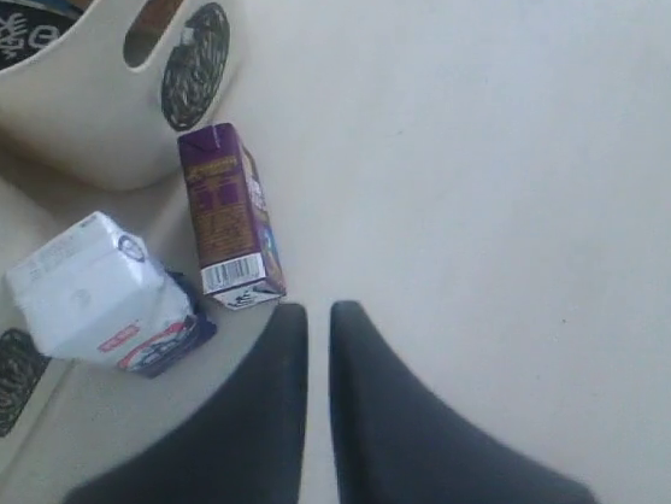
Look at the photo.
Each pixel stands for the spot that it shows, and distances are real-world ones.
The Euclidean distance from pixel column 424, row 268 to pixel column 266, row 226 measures 9 centimeters.
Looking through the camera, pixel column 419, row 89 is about 35 centimeters away.
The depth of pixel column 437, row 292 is 32 centimeters.
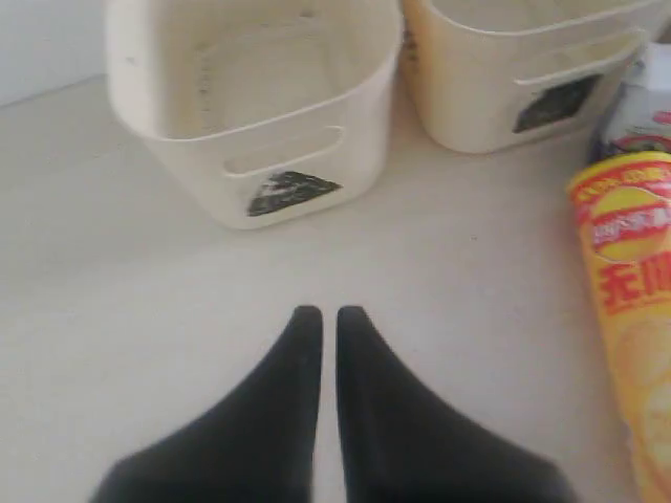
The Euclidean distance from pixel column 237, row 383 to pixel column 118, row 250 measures 17 centimeters.
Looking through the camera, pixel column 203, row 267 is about 43 centimeters away.
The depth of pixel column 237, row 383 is 38 centimeters.
